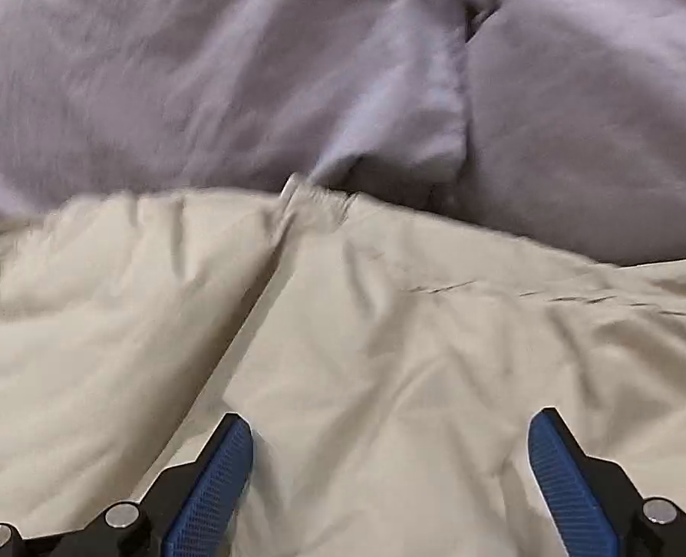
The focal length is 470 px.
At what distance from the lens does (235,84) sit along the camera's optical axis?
0.266m

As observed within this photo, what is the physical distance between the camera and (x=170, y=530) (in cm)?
7.1

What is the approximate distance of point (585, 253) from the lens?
239mm

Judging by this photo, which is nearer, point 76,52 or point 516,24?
point 516,24

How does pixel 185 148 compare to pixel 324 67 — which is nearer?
pixel 324 67

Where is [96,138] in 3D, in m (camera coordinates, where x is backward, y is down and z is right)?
(-0.302, -0.102, -0.181)

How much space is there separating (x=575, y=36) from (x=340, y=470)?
208 mm

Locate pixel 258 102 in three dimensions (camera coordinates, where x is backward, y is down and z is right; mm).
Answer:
(-270, -106, -53)

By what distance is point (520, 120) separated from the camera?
22.5 cm

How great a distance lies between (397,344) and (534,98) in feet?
0.504

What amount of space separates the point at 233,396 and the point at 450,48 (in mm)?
230

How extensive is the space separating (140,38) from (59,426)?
261 mm

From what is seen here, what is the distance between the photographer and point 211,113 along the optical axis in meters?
0.277

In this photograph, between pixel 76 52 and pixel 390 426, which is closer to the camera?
pixel 390 426

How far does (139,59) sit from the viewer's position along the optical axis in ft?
0.902

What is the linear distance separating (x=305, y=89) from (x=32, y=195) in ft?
0.865

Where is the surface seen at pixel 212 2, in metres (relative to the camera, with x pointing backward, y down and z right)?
(-0.251, -0.171, -0.085)

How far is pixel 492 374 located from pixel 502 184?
0.498ft

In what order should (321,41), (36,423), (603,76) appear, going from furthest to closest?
(321,41), (603,76), (36,423)

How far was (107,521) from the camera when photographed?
0.069 metres

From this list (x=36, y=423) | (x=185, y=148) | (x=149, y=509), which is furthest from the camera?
(x=185, y=148)

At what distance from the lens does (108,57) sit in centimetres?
27.7

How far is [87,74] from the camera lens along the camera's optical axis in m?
0.284
